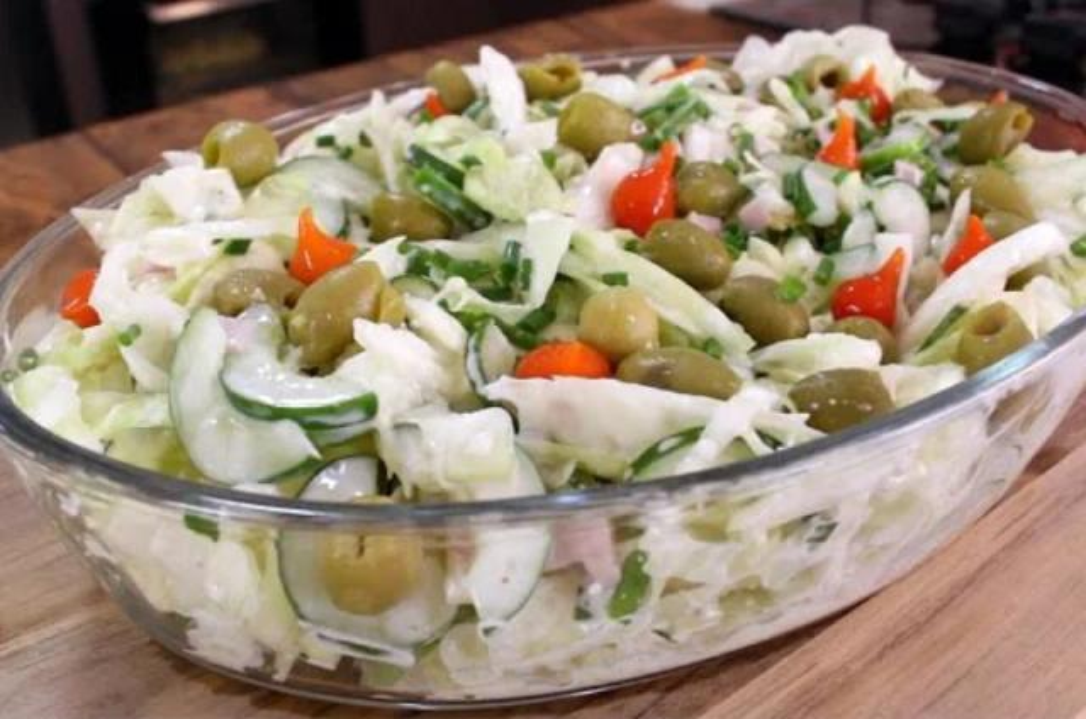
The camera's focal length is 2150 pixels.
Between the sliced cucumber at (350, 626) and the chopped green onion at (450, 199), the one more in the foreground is the sliced cucumber.
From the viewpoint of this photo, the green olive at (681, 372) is 0.455 m away.
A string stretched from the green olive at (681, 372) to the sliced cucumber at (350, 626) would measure 0.090 m.
